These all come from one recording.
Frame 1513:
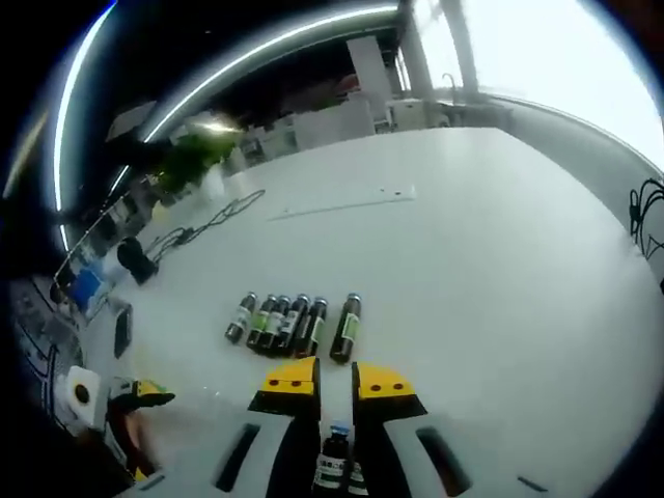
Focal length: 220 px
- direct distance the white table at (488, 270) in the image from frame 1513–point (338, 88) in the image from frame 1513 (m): 4.522
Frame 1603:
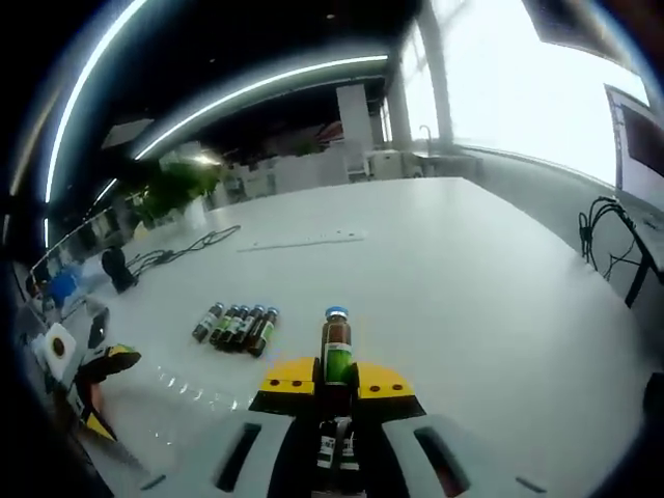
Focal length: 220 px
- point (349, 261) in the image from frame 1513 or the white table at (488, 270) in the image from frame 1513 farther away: point (349, 261) in the image from frame 1513
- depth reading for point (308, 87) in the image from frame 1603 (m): 3.318
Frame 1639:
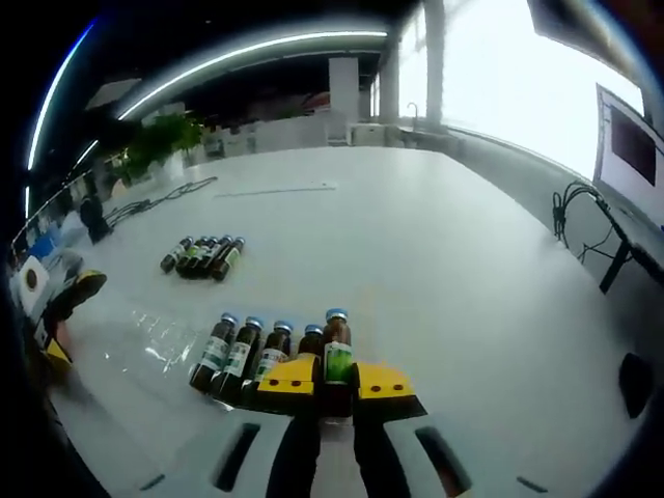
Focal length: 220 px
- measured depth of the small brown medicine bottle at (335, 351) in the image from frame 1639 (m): 0.108
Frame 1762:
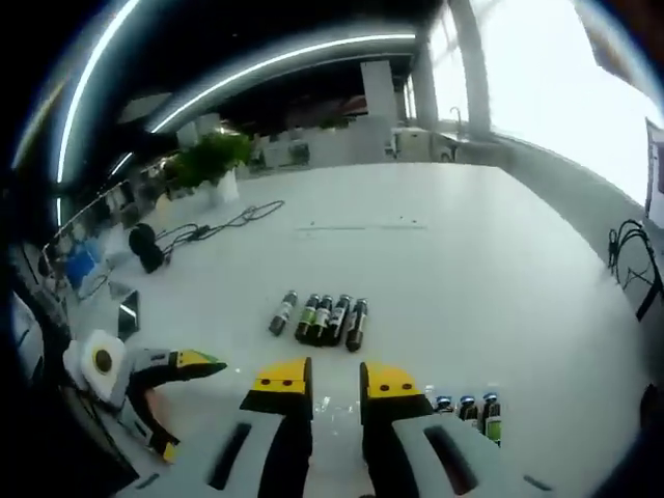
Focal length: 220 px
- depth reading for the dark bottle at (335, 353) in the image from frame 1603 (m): 0.108
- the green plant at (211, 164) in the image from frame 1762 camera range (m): 0.649
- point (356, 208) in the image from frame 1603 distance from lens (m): 0.618
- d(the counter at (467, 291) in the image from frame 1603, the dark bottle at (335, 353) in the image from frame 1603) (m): 0.214
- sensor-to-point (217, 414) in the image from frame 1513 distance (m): 0.150
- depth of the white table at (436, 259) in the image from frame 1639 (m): 0.231
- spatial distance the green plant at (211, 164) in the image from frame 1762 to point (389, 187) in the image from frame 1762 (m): 0.642
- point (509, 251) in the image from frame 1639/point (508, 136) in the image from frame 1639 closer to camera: point (509, 251) in the image from frame 1639
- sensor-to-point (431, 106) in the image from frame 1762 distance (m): 2.879
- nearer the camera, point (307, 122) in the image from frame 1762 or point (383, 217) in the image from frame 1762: point (383, 217) in the image from frame 1762
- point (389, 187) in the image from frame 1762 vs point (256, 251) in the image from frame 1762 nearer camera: point (256, 251) in the image from frame 1762
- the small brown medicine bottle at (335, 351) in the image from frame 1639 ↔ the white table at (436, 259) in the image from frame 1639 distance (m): 0.170
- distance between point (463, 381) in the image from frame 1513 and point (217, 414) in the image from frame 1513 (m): 0.230
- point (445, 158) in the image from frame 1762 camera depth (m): 1.955
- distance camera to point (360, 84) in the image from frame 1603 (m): 3.451
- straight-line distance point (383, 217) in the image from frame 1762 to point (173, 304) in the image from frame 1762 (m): 0.480
